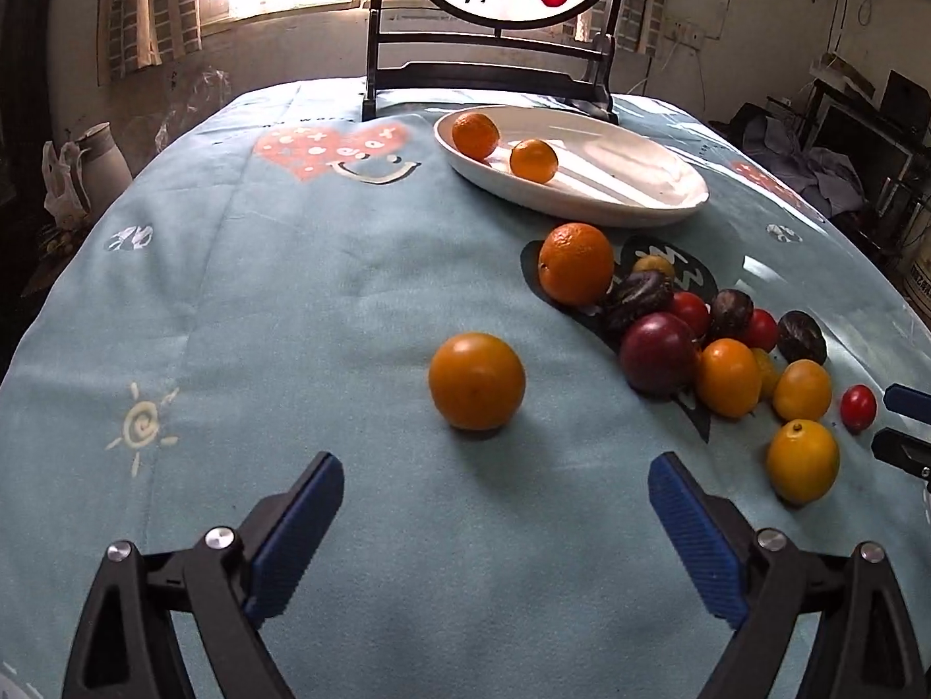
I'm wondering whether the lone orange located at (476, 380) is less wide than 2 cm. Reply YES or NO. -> NO.
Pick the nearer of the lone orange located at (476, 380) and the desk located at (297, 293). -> The lone orange.
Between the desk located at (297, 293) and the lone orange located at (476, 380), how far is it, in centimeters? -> 12.0 cm.
